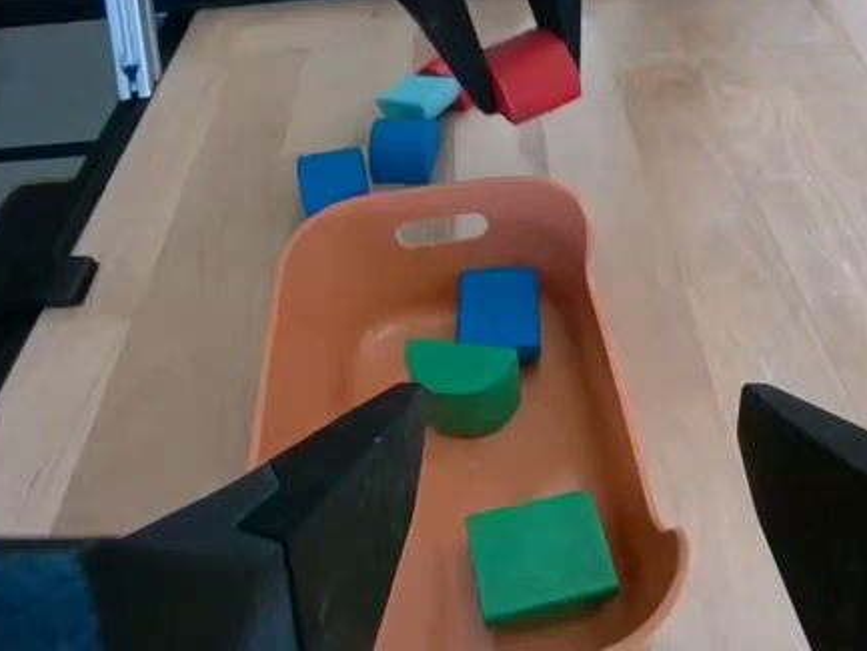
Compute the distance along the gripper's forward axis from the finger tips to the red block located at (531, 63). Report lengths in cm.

14.9 cm

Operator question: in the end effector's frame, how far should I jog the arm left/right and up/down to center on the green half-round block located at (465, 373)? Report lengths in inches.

Left 1.2 in, down 1.8 in

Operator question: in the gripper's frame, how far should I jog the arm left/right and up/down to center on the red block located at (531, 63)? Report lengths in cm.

Left 0.8 cm, up 5.1 cm

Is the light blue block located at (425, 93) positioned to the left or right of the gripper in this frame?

Left

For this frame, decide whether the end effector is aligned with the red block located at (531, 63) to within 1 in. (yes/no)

No

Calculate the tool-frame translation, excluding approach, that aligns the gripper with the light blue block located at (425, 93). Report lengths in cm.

Left 6.2 cm, up 3.4 cm

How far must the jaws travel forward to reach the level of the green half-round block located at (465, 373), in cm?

9.9 cm

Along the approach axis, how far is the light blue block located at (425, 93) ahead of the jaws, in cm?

25.7 cm

